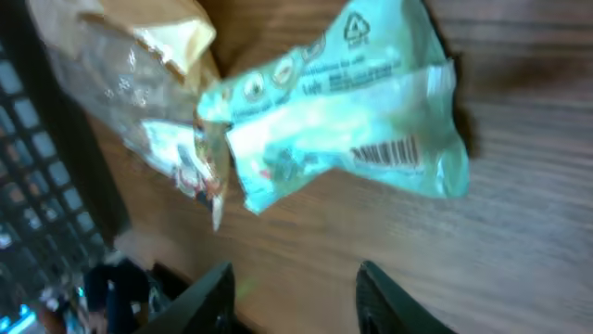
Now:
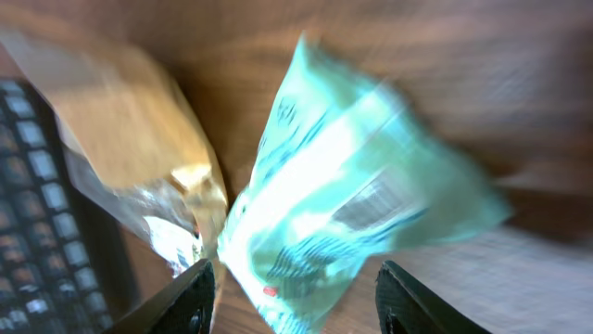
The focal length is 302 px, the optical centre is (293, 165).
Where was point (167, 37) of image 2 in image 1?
out of view
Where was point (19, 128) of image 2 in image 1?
out of view
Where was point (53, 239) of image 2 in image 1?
[32, 160]
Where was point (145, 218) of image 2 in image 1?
[142, 124]
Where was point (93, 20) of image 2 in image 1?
out of view
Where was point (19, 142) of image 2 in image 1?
out of view
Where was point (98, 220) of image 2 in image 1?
[77, 141]
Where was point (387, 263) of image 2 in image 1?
on the gripper
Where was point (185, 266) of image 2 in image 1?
[187, 171]
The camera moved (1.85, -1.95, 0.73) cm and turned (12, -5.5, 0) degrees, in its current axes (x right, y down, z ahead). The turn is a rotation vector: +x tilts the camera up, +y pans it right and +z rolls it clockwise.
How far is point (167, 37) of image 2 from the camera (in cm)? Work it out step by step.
Same point in image 1: out of view, so can't triangulate
Depth ≈ 19.1 cm
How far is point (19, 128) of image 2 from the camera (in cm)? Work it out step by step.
Same point in image 1: out of view, so can't triangulate
Depth ≈ 30.1 cm
